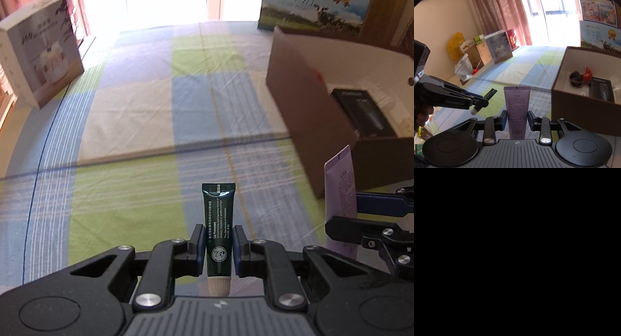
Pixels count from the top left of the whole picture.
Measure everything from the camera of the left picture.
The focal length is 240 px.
Pick the farther one: the grey-white product box at pixel x=37, y=65 or the slim dark green tube at pixel x=218, y=224.
The grey-white product box

At what distance from the camera does point x=144, y=32 appear, in cm?
About 55.6 centimetres

Can you tell how far point x=340, y=24 is from the camera, in cm?
About 48.5 centimetres

what is distance of point x=94, y=295 to the camera
Answer in cm.
About 5.9 centimetres

Order point x=36, y=91 and point x=340, y=6 by distance to the camera: which is closest?
Point x=36, y=91

Report the depth value at point x=115, y=121. Answer in cm.
About 36.6 centimetres

How far away does point x=371, y=70 sit from the point where this was shot, in cm?
About 40.4 centimetres

How far is the slim dark green tube at pixel x=218, y=224 away from the grey-white product box at pixel x=37, y=65, in cm?
About 42.7 centimetres

